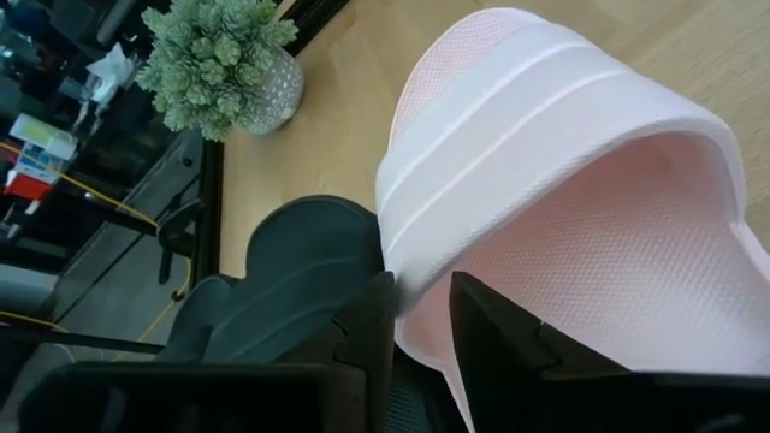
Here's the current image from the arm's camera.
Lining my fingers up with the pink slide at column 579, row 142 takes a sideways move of 1.2in to the right.
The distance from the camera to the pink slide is 3.3in.
